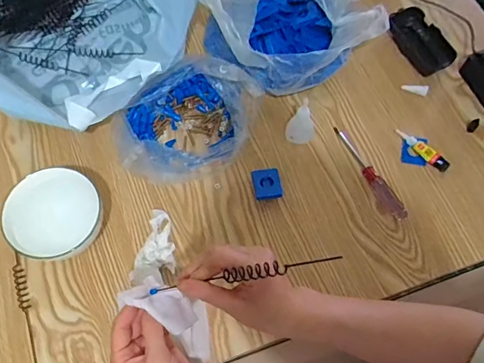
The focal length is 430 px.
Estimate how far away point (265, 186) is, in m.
0.539
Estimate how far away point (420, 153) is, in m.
0.552
